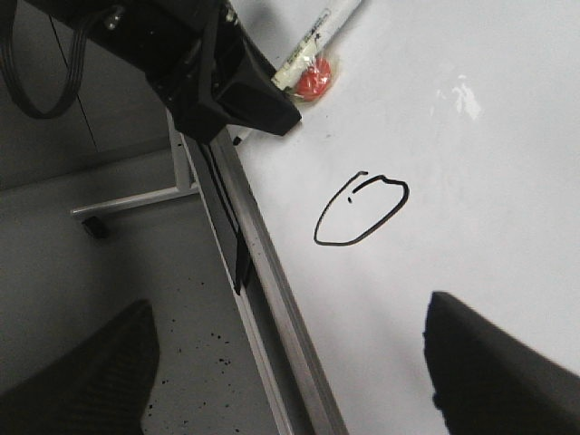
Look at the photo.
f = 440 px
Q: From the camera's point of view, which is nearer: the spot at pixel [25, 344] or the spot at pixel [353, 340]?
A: The spot at pixel [353, 340] is the nearer one.
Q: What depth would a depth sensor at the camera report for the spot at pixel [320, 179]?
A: It's roughly 0.290 m from the lens.
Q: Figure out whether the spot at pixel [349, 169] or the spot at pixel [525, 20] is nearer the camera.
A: Looks like the spot at pixel [525, 20].
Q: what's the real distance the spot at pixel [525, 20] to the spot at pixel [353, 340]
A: The distance is about 0.191 m.
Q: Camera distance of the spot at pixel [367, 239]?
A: Estimated at 0.261 m.
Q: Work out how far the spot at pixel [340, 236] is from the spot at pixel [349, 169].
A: About 0.042 m, straight-line.
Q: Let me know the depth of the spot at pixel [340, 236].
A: The spot at pixel [340, 236] sits about 0.273 m away.
